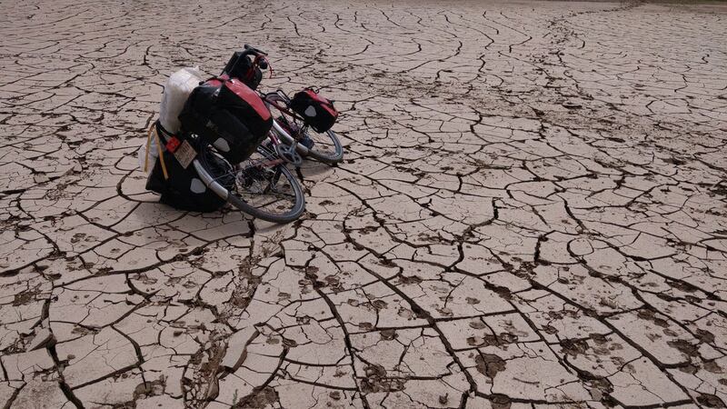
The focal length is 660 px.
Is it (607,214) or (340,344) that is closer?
(340,344)

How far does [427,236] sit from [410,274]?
0.36 meters

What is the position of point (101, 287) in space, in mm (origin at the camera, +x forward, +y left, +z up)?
(2609, 1040, -330)

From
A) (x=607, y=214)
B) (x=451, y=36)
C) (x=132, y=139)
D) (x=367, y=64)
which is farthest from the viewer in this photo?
(x=451, y=36)

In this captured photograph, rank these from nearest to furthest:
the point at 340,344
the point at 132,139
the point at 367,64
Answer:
the point at 340,344 < the point at 132,139 < the point at 367,64

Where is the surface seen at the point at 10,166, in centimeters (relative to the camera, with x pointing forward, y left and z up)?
(369, 198, 21)

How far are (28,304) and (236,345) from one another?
2.79ft

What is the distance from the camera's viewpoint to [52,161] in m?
3.78

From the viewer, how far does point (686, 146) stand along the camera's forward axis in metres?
4.32

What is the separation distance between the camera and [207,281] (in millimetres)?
2680

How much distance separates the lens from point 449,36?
7125 mm

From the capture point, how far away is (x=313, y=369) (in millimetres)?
2209

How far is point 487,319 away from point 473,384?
0.38 m

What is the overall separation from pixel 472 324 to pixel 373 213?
1011mm

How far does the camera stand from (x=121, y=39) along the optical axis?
21.8 ft

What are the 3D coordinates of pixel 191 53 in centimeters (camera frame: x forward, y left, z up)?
(620, 162, 142)

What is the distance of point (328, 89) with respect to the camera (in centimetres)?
521

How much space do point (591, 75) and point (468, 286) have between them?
3.84 meters

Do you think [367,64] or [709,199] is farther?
[367,64]

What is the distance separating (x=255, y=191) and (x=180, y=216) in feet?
1.36

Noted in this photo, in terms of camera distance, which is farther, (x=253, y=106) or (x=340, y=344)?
(x=253, y=106)

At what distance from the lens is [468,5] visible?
8914 millimetres

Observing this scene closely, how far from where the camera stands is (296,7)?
8430 mm
